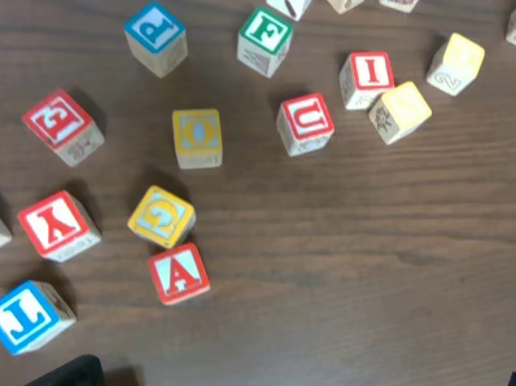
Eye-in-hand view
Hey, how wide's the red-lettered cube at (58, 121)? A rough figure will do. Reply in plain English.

The true width of the red-lettered cube at (58, 121) is 3 cm.

